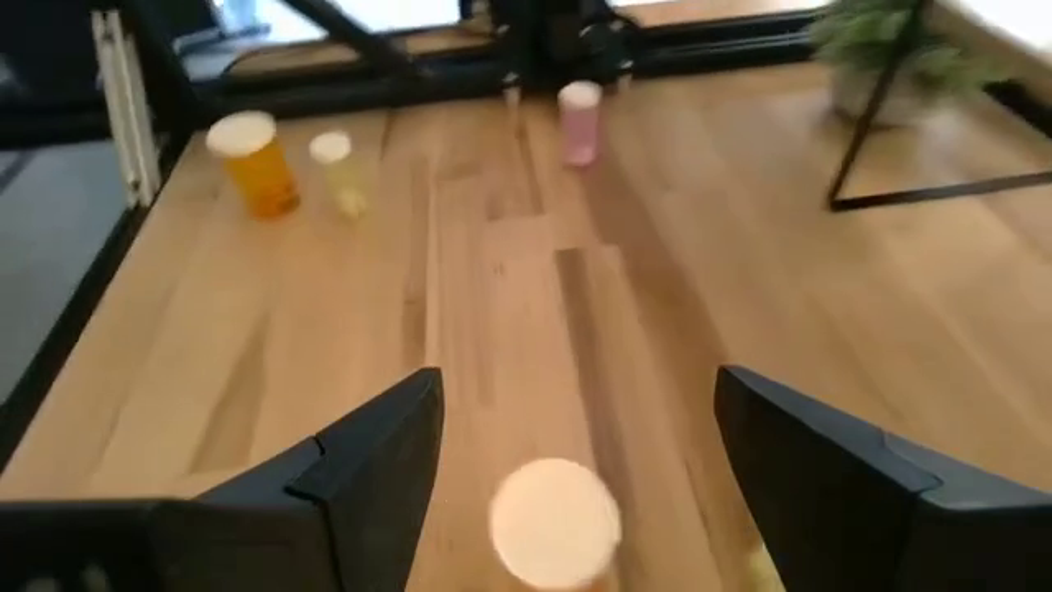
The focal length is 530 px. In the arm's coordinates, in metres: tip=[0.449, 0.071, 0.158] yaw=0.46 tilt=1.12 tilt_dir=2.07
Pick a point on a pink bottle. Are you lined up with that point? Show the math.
Pink bottle: at (582, 92)
Spot straight below the gripper: (588, 552)
Offset right in the picture ≈ 0.016 m
Offset up in the picture ≈ 0.318 m
Picture right, in the arm's axes = (cos(yaw), sin(yaw)) = (cos(0.46), sin(0.46)) = (0.896, 0.444)
Picture up, in the arm's axes = (-sin(yaw), cos(yaw)) = (-0.444, 0.896)
Move = offset right × picture right + offset up × picture up = 0.016 × (0.896, 0.444) + 0.318 × (-0.444, 0.896) = (-0.127, 0.292) m
New position = tip + move = (0.449, 0.071) + (-0.127, 0.292) = (0.322, 0.363) m
Distance to move = √((-0.127)² + 0.292²) = 0.318 m
Lined up (within 0.02 m)? 0.318 ≥ 0.02, so no
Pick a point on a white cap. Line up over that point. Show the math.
White cap: at (553, 507)
Spot straight below the gripper: (588, 552)
Offset right in the picture ≈ -0.011 m
Offset up in the picture ≈ 0.016 m
Picture right, in the arm's axes = (cos(yaw), sin(yaw)) = (cos(0.46), sin(0.46)) = (0.896, 0.444)
Picture up, in the arm's axes = (-sin(yaw), cos(yaw)) = (-0.444, 0.896)
Move = offset right × picture right + offset up × picture up = -0.011 × (0.896, 0.444) + 0.016 × (-0.444, 0.896) = (-0.017, 0.009) m
New position = tip + move = (0.449, 0.071) + (-0.017, 0.009) = (0.432, 0.080) m
Distance to move = √((-0.017)² + 0.009²) = 0.019 m
Lined up to begin with (within 0.02 m)? 0.019 < 0.02, so yes
